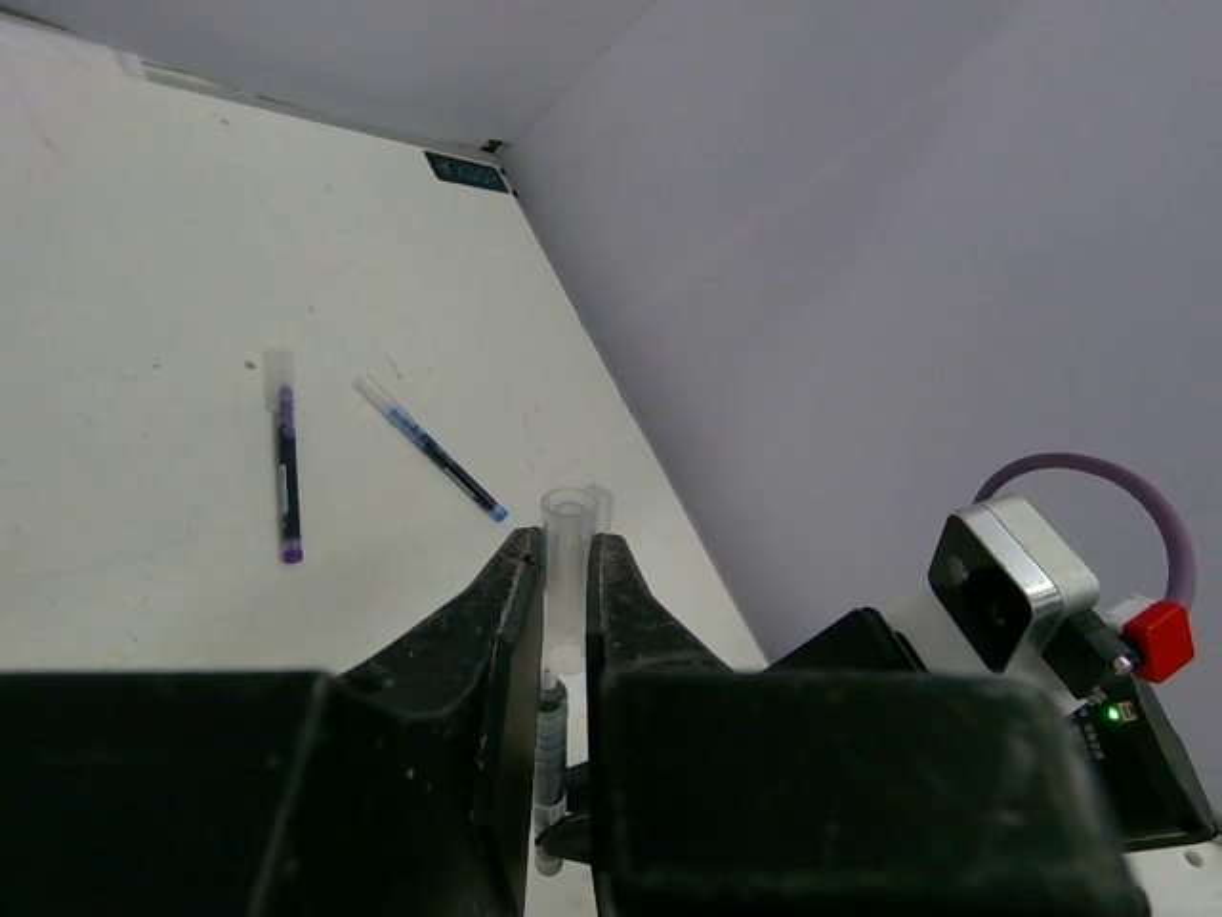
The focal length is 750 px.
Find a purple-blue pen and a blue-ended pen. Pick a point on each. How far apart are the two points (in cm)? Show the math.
Purple-blue pen: pixel (277, 362), depth ≈ 47.2 cm
Blue-ended pen: pixel (367, 386), depth ≈ 51.6 cm
Offset across the image ≈ 4.5 cm
Depth offset = 51.6 − 47.2 = 4.4 cm
Total distance = √(offset across the image² + depth offset²) = √(4.5² + 4.4²) = 6.3 cm
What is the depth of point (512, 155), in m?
0.855
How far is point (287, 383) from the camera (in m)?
0.468
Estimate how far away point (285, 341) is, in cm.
48.3
